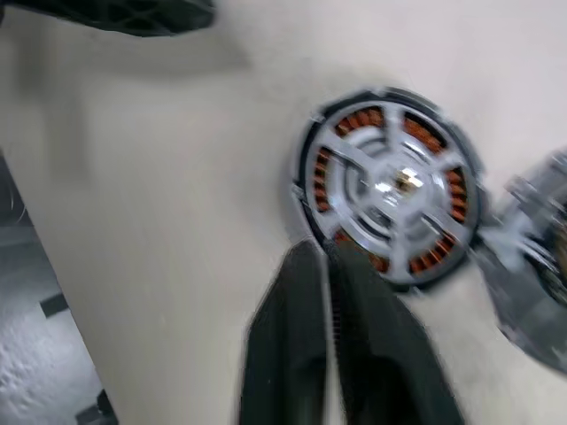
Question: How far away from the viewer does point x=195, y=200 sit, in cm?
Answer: The depth is 15.3 cm.

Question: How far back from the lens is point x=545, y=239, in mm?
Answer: I'd estimate 123 mm.

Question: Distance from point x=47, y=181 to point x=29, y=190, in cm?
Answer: It's about 0.7 cm.

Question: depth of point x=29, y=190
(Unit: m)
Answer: 0.142 m from the camera.

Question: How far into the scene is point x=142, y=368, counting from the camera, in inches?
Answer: It's 5.4 in away.

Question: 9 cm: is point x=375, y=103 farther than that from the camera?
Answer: yes

